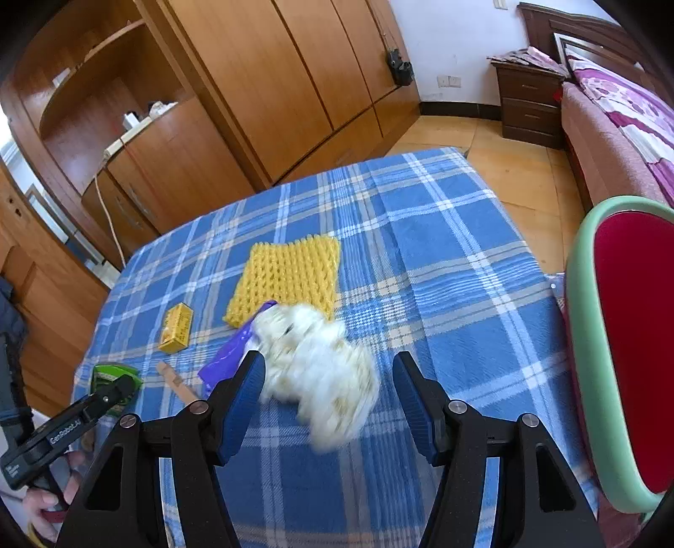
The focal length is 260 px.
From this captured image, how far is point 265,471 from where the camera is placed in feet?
0.390

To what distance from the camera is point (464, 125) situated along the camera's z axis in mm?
1370

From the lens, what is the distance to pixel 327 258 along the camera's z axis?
180mm

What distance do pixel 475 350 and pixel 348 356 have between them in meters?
0.070

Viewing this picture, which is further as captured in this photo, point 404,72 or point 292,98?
point 404,72

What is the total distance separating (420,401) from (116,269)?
4.190 feet

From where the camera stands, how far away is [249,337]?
0.470 feet

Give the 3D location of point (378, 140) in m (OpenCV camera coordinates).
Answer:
(0.257, -0.806, 1.238)

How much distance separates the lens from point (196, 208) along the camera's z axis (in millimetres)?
702

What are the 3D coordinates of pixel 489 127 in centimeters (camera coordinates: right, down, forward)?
(108.1, -110.3, 128.3)

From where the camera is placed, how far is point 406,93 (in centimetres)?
135.0

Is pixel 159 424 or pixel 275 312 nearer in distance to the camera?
pixel 159 424

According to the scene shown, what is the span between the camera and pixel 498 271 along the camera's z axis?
0.144 metres

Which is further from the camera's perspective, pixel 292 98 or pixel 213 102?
pixel 292 98

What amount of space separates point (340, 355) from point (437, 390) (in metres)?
0.049

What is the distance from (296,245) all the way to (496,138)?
5.599 feet

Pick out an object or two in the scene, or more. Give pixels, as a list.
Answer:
- bed (620, 113)

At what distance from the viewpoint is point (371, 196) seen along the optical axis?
23.5 cm
